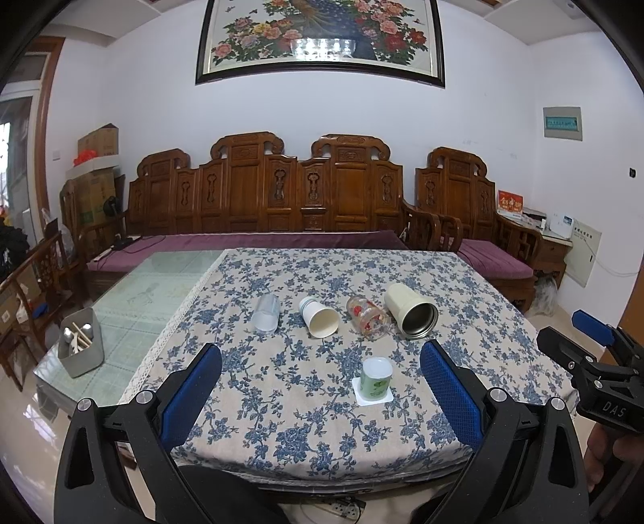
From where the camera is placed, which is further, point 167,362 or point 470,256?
point 470,256

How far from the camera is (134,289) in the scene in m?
0.664

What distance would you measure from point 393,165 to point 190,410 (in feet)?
5.631

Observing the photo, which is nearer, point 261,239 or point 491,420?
point 491,420

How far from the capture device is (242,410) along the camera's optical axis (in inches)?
13.44

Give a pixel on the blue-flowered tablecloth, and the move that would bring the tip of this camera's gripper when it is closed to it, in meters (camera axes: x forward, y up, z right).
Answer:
(305,407), offset (0.226, -0.180, -0.026)

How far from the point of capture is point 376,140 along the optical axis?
4.767ft

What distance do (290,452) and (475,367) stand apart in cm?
39.2

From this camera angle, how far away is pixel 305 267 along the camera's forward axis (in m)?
0.833

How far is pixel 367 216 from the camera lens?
5.205ft

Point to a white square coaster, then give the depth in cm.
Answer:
[366, 402], 36.5 cm

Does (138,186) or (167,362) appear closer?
(167,362)

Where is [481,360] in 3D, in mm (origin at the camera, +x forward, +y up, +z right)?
(429, -186, 345)

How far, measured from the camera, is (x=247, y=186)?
60.47 inches

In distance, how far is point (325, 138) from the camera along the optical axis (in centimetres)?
145.3

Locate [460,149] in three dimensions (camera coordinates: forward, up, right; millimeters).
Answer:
(1470, 926, 1033)

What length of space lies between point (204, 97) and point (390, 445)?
2.075m

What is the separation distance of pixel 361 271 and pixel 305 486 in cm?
64.5

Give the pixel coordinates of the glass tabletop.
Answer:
(153, 290)

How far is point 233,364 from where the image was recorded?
0.434 metres
